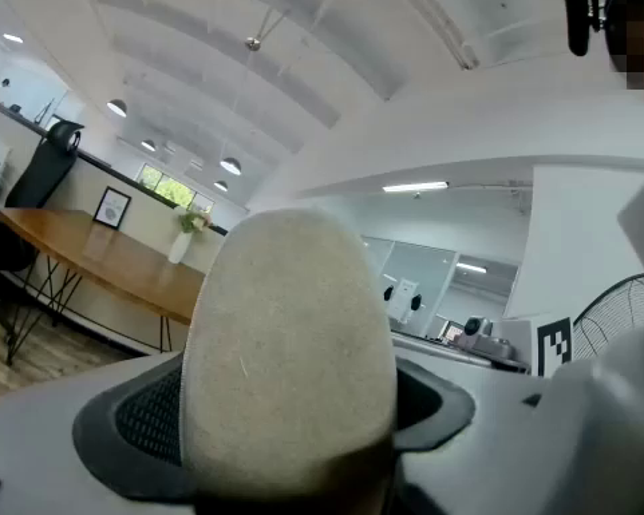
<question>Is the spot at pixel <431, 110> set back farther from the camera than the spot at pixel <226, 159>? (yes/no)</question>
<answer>No.</answer>
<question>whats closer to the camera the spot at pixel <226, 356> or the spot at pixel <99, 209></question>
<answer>The spot at pixel <226, 356>.</answer>
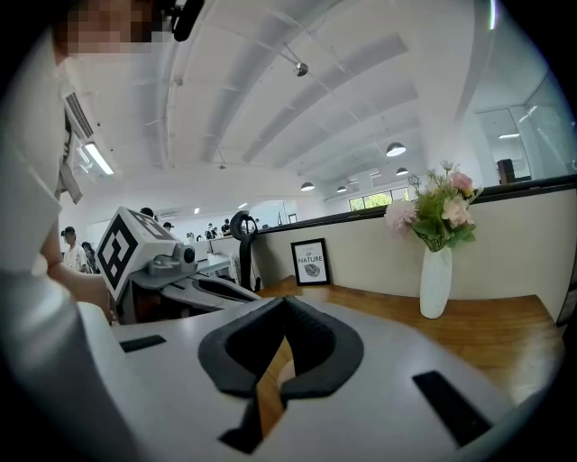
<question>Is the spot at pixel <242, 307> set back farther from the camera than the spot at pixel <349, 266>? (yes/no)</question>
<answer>No.</answer>
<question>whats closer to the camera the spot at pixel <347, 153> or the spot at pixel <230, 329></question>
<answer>The spot at pixel <230, 329>.</answer>
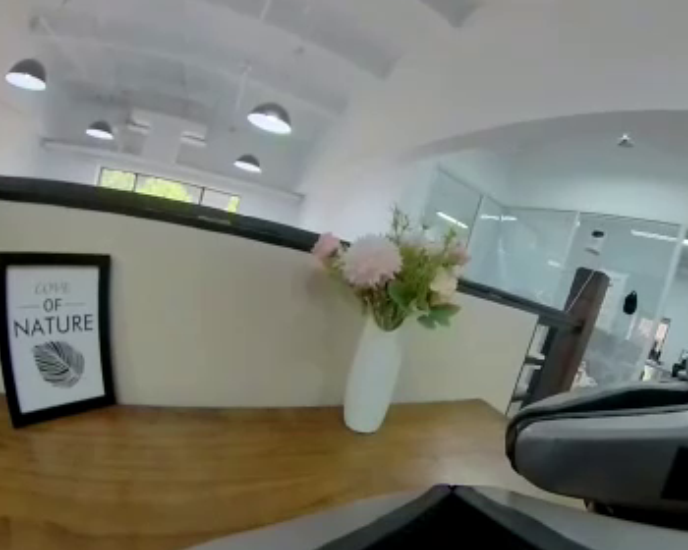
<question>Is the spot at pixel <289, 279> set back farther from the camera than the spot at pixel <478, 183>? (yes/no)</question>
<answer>No.</answer>
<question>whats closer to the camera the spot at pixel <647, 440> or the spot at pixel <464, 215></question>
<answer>The spot at pixel <647, 440>.</answer>
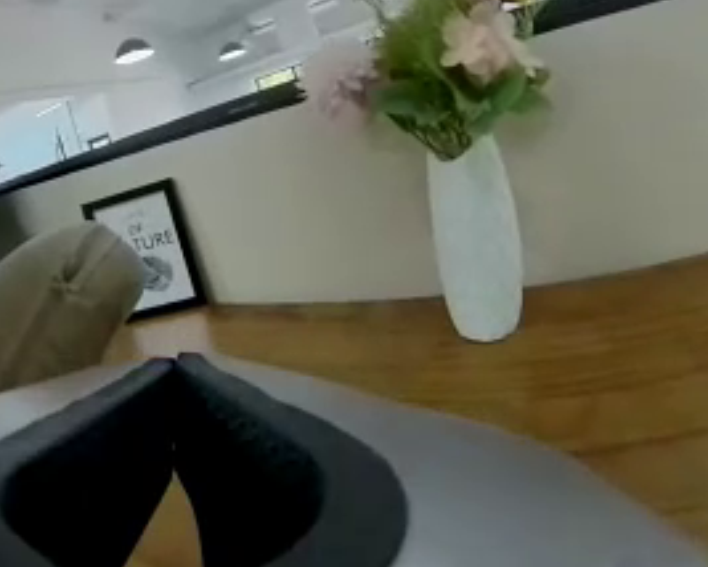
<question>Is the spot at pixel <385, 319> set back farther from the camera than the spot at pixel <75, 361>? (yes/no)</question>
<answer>Yes.</answer>
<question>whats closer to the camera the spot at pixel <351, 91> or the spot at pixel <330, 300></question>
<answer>The spot at pixel <351, 91>.</answer>
